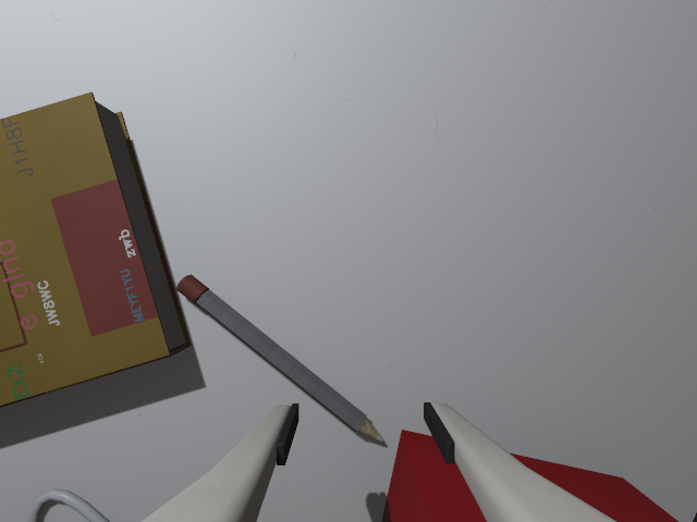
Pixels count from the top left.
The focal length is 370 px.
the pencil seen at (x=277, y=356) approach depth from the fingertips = 0.051 m.
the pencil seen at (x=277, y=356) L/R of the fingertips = Left.
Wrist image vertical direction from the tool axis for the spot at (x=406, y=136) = Up.
